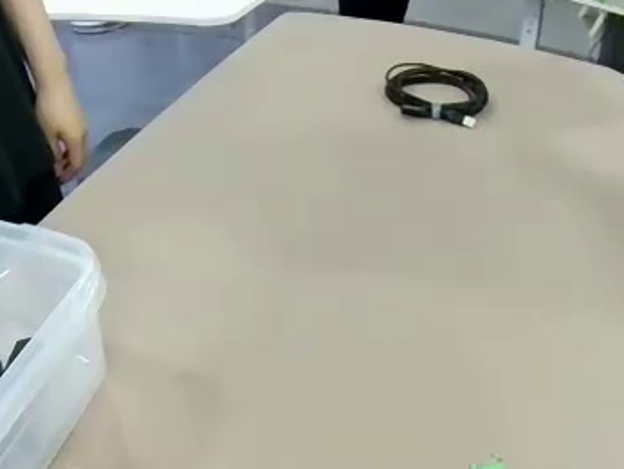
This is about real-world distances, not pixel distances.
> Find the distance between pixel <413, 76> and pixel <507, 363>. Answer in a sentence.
A string stretched from pixel <413, 76> to pixel <507, 363> would measure 51.0 cm.
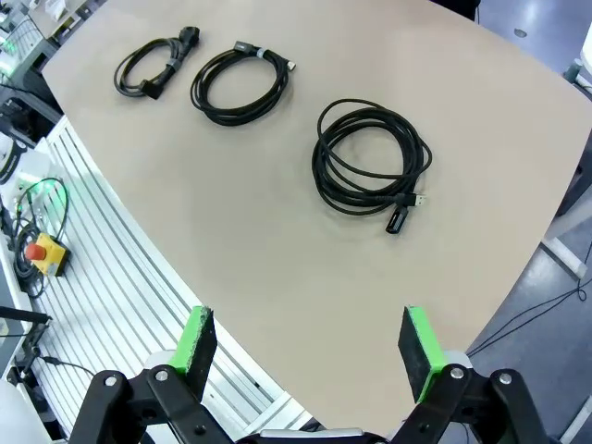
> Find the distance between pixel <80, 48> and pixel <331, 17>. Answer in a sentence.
A string stretched from pixel <80, 48> to pixel <331, 17> would measure 68.0 cm.
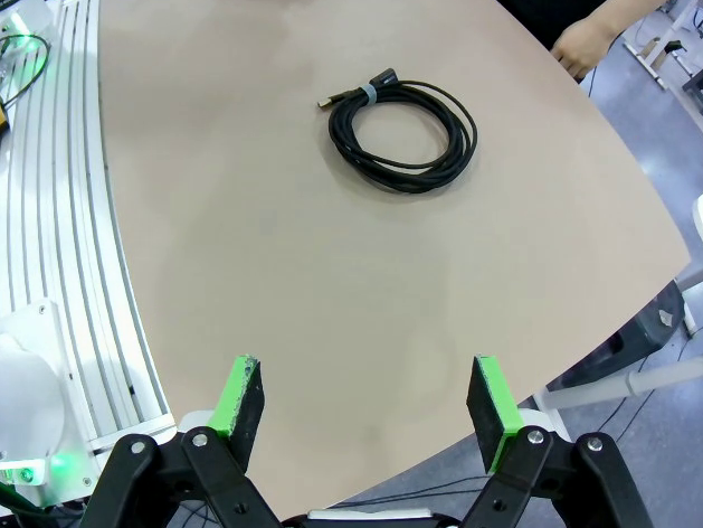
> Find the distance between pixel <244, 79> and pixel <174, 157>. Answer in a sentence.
A string stretched from pixel <244, 79> to pixel <174, 157> would measure 11.8 cm.
